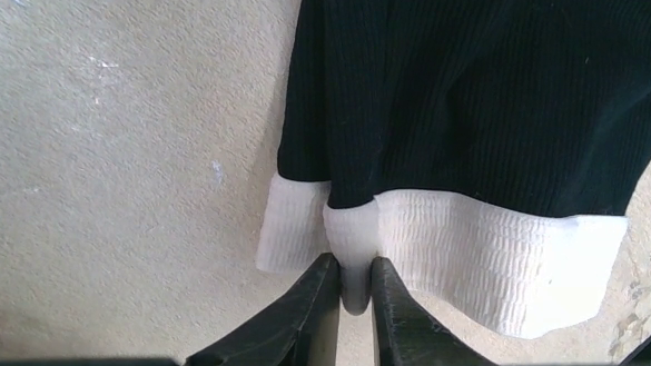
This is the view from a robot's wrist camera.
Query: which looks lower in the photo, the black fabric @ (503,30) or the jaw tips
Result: The jaw tips.
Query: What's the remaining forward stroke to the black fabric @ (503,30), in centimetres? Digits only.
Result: 3.8
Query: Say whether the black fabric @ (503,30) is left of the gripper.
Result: No.
